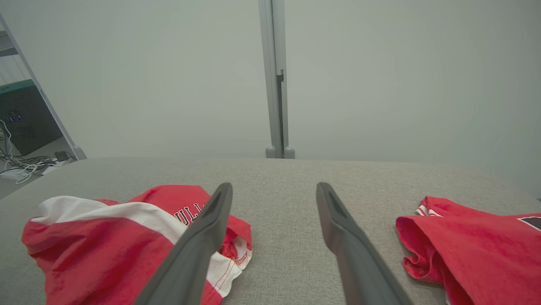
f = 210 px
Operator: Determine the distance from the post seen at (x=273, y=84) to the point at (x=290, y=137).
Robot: 19.2 centimetres
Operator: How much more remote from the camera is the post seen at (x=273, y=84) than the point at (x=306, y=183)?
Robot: 31.3 centimetres
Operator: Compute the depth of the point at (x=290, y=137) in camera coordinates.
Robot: 76.6 centimetres
